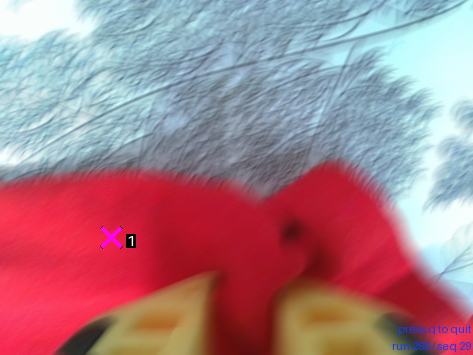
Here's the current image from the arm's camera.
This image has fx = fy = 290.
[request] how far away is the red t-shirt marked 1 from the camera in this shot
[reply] roughly 3 in
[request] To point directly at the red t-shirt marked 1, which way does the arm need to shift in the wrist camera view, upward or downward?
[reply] up
